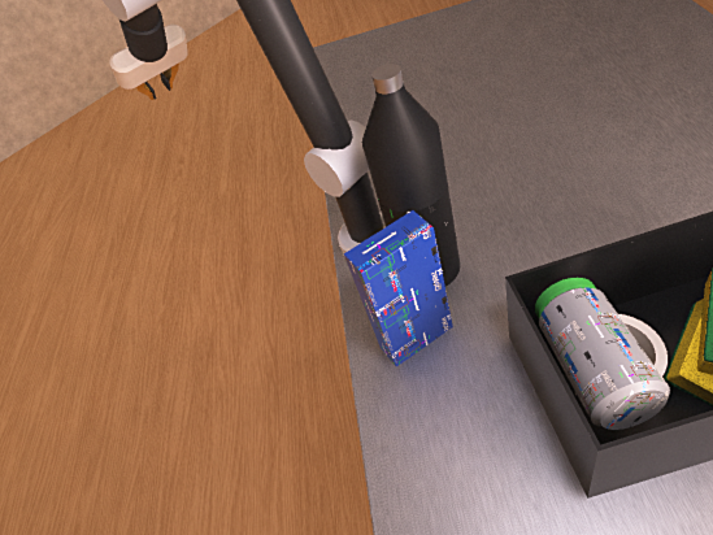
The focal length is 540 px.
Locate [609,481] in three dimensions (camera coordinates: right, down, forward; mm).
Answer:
(239, 201, 503)

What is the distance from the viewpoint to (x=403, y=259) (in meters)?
0.56

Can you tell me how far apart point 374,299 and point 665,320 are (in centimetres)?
34.9

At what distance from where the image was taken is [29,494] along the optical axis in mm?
1667

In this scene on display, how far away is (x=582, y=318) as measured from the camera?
51.1 centimetres

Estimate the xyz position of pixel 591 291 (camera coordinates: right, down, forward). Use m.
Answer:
(0.236, 0.024, 0.534)

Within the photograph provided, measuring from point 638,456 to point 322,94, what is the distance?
0.49 metres

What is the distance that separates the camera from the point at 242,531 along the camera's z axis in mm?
1432

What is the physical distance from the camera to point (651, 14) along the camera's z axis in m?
1.05

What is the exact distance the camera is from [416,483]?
22.79 inches

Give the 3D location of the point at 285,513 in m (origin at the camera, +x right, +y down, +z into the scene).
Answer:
(-0.188, 0.651, 1.435)

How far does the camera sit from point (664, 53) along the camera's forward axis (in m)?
0.96

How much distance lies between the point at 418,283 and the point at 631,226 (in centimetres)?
34.2

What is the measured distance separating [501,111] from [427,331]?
1.643 feet

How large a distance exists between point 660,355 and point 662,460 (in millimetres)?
110

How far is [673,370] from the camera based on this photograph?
0.54m

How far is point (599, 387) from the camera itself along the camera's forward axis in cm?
46.8

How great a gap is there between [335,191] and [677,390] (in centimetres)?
45.3
